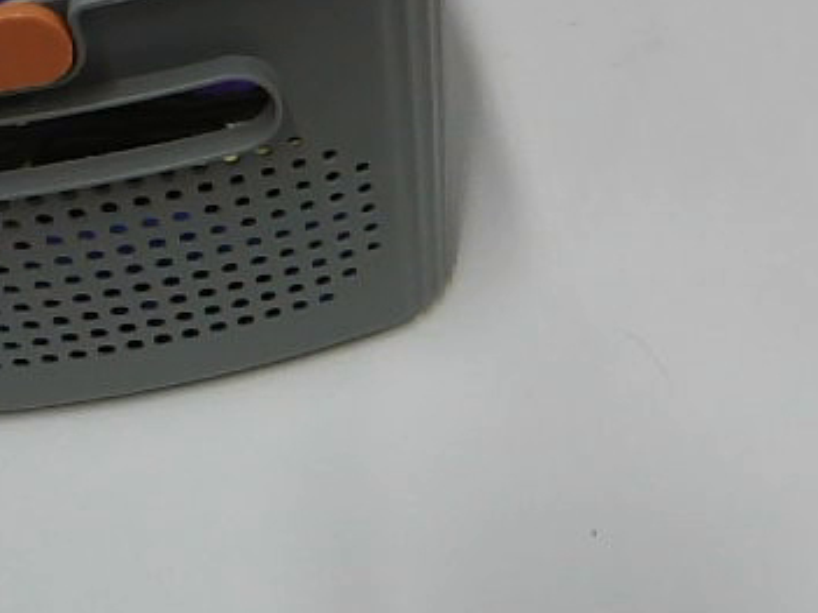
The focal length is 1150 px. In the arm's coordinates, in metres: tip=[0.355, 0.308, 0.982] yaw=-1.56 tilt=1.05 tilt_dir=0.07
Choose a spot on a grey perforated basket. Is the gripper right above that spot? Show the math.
Grey perforated basket: at (164, 255)
Where the gripper would land: below the image
Offset right in the image: about -0.093 m
Offset up in the image: about 0.197 m
Image right, in the arm's axes = (cos(yaw), sin(yaw)) = (cos(-1.56), sin(-1.56)) = (0.011, -1.000)
Image up, in the arm's axes = (-sin(yaw), cos(yaw)) = (1.000, 0.011)
Move = offset right * image right + offset up * image up = -0.093 * (0.011, -1.000) + 0.197 * (1.000, 0.011) = (0.196, 0.095) m
New position = tip + move = (0.355, 0.308) + (0.196, 0.095) = (0.551, 0.403) m
Length of the move = sqrt(0.196^2 + 0.095^2) = 0.218 m
Lined up (within 0.02 m)? 0.218 >= 0.02, so no
